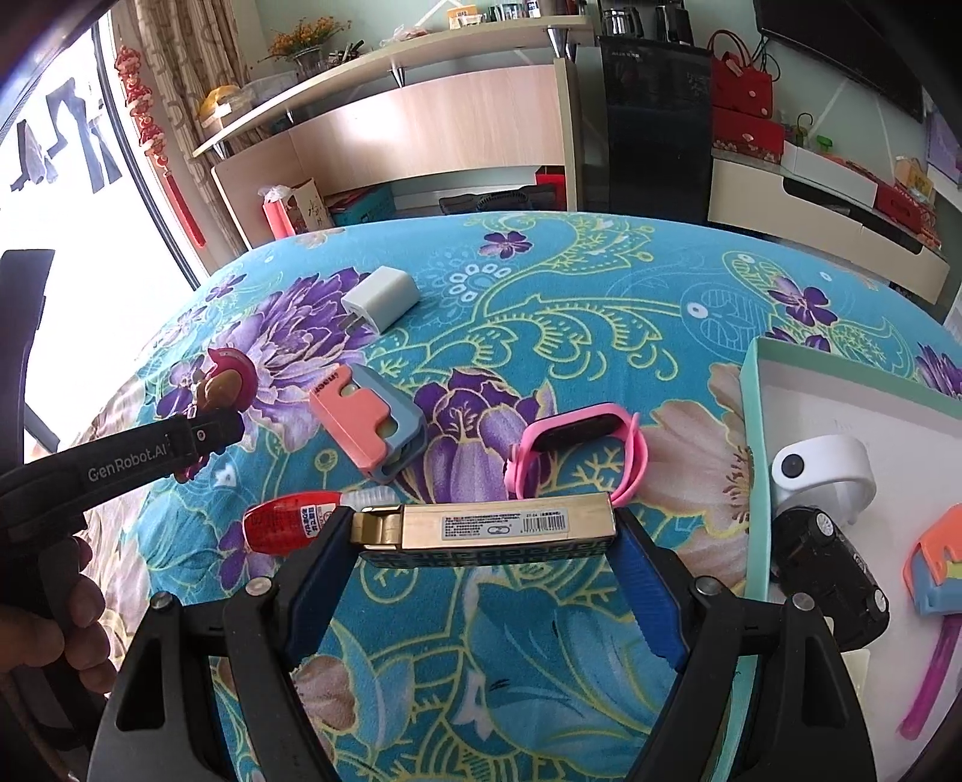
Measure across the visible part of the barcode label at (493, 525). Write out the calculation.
Real span ≈ 3.7 cm
Endpoints: (442, 529), (568, 520)
Apparent span = √((568 − 442)² + (529 − 520)²) = 126 px
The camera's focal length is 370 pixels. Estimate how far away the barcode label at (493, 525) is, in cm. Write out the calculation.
Depth = focal length × real span / apparent span = 370 × 3.7 / 126 = 10.9 cm
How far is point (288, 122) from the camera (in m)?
1.109
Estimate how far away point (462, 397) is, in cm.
19.5
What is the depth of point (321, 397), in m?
0.185
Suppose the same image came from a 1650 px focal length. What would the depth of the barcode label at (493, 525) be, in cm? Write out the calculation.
Depth = focal length × real span / apparent span = 1650 × 3.7 / 126 = 48.5 cm
